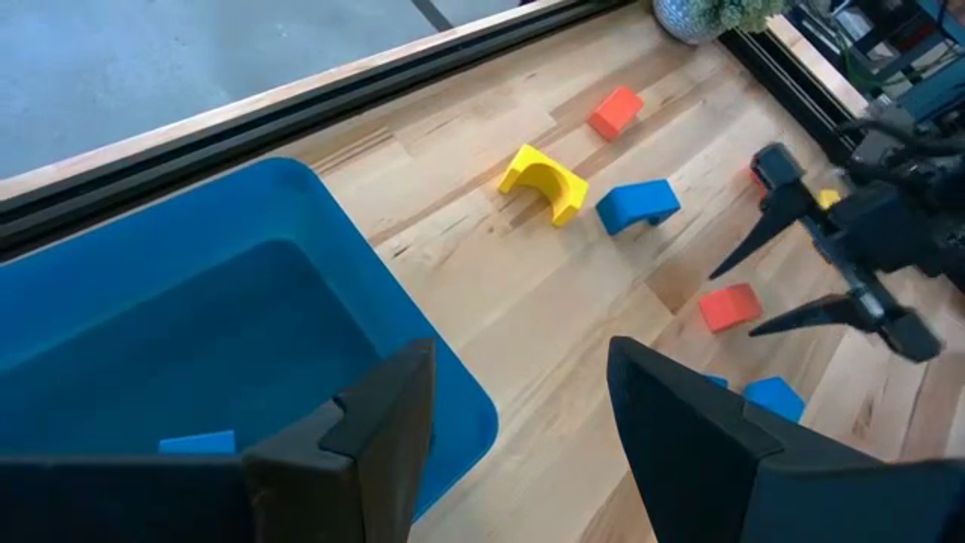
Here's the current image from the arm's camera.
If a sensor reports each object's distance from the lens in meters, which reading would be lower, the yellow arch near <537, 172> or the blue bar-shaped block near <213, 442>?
The blue bar-shaped block
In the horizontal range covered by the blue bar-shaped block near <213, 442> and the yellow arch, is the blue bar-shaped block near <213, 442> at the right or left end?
Left
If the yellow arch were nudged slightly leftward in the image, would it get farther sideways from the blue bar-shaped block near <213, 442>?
No
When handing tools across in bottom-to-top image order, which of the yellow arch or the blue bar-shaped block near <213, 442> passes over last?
The yellow arch
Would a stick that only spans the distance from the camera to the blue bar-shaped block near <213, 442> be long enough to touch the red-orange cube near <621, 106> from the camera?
No
